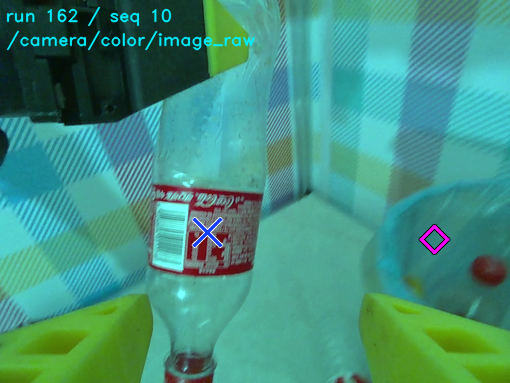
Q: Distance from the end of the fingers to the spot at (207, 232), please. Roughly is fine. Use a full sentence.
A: The gap from the gripper tips to the spot at (207, 232) is around 0.07 meters.
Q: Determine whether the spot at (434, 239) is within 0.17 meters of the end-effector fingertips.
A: No.
